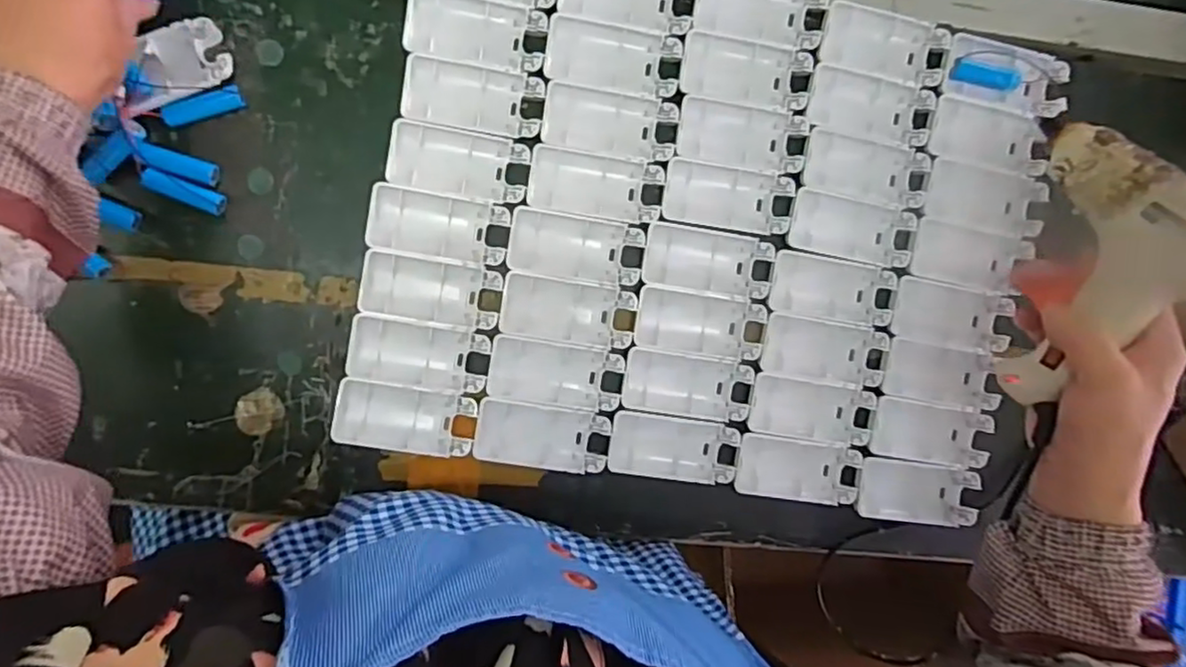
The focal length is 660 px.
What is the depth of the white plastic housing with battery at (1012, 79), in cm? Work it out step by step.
Endpoints: (945, 69), (1067, 101)
Actual size ≈ 9.4 cm
Size in pixels = √((1067 - 945)² + (101 - 69)²) = 126 px
Distance from the camera = focal length × actual size / size in pixels = 660 × 9.4 / 126 = 49.2 cm
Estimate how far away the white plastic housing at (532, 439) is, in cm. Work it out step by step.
Endpoints: (474, 437), (605, 457)
Actual size ≈ 9.5 cm
Size in pixels = √((605 - 474)² + (457 - 437)²) = 133 px
Distance from the camera = focal length × actual size / size in pixels = 660 × 9.5 / 133 = 47.1 cm
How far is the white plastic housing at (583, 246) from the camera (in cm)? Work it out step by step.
Endpoints: (511, 224), (643, 247)
Actual size ≈ 9.7 cm
Size in pixels = √((643 - 511)² + (247 - 224)²) = 134 px
Distance from the camera = focal length × actual size / size in pixels = 660 × 9.7 / 134 = 47.8 cm
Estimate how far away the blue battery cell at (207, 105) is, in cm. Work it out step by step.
Endpoints: (160, 118), (241, 94)
Actual size ≈ 5.7 cm
Size in pixels = √((241 - 160)² + (118 - 94)²) = 84 px
Distance from the camera = focal length × actual size / size in pixels = 660 × 5.7 / 84 = 44.8 cm
